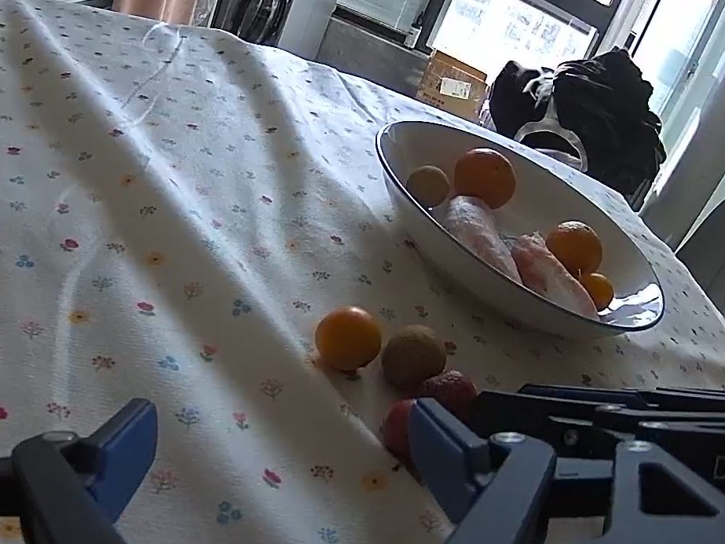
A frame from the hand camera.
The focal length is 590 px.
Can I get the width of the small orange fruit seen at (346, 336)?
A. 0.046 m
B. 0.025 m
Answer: B.
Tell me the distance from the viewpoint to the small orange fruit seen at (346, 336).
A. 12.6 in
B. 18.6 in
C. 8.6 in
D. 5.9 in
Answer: C.
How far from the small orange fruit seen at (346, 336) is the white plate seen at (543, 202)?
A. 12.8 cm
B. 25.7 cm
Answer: B.
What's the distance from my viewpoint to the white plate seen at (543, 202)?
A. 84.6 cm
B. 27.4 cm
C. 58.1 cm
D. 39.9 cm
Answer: D.
